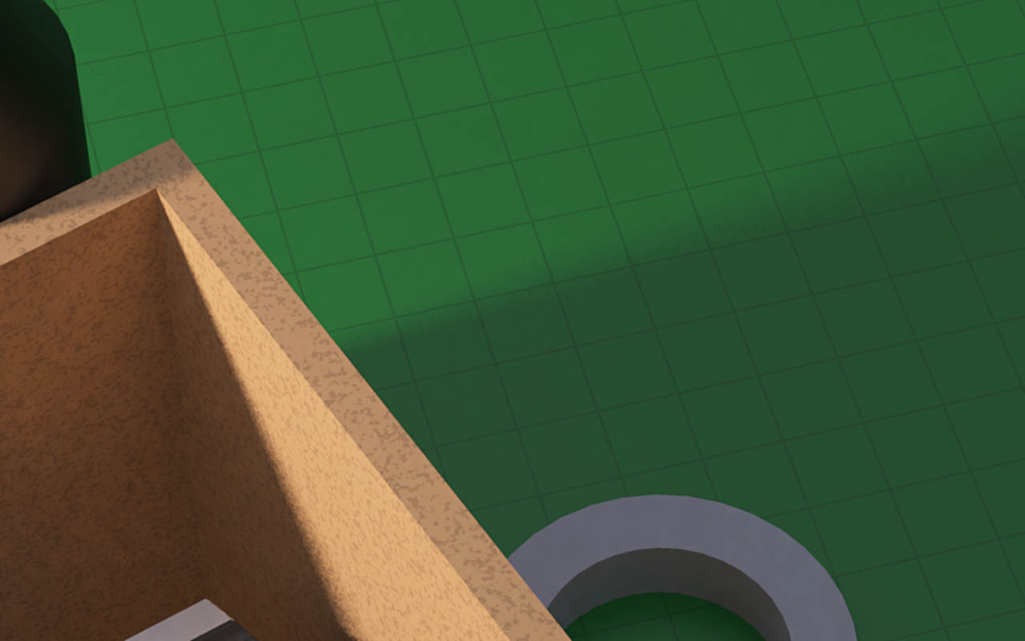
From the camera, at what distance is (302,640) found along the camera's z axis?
1113 millimetres

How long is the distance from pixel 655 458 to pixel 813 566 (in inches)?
3.01

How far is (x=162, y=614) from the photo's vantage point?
3.866ft

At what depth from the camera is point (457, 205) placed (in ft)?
4.306

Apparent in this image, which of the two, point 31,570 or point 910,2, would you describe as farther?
point 910,2

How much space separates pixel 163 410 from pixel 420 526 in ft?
0.515

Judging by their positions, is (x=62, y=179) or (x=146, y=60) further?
(x=146, y=60)

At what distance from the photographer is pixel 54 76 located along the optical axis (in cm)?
103.0

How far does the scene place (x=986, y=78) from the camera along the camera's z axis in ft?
4.411

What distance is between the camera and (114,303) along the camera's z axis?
105.8 centimetres

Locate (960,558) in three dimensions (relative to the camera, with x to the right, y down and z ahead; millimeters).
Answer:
(137, 73, 1227)

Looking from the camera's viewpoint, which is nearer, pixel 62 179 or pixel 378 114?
pixel 62 179

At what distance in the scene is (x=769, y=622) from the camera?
1.201 meters

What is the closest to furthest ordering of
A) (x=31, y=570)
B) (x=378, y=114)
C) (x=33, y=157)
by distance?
(x=33, y=157) → (x=31, y=570) → (x=378, y=114)

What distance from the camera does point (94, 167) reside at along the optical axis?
4.341 feet

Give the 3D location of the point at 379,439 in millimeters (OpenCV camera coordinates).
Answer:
(-33, 29, 985)

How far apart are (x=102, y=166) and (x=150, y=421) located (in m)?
0.234

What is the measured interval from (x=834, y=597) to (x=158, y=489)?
20.7 cm

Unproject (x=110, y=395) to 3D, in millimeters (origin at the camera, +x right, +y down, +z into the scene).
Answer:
(-109, 20, 1086)

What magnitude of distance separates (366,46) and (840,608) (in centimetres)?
28.4

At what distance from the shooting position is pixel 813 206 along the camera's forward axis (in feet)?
4.302

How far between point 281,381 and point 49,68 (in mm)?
101

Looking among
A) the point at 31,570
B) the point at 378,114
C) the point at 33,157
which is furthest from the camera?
the point at 378,114
